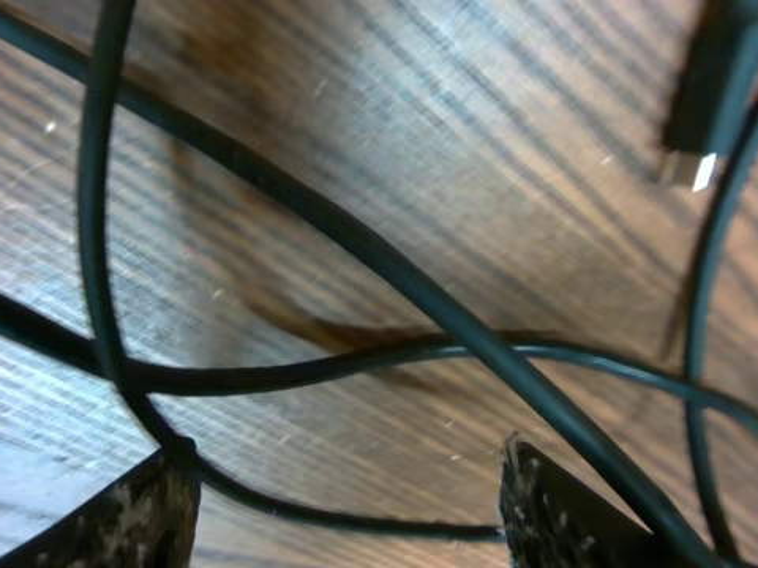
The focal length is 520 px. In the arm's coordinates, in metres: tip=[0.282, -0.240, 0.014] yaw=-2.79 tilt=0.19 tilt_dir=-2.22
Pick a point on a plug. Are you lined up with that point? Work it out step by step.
Plug: pixel (703, 127)
Where the gripper would land: (335, 398)
Gap right in the image ≈ 0.068 m
Gap up in the image ≈ 0.060 m
Image right, in the arm's axes = (cos(yaw), sin(yaw)) = (cos(-2.79), sin(-2.79)) = (-0.939, -0.344)
Image up, in the arm's axes = (-sin(yaw), cos(yaw)) = (0.344, -0.939)
Move = gap right * image right + gap up * image up = 0.068 * (-0.939, -0.344) + 0.060 * (0.344, -0.939) = (-0.043, -0.080) m
Target = tip + move = (0.282, -0.240) + (-0.043, -0.080) = (0.239, -0.320) m
Distance to move = sqrt((-0.043)^2 + (-0.080)^2) = 0.091 m
Lined up (within 0.02 m)? 0.091 >= 0.02, so no
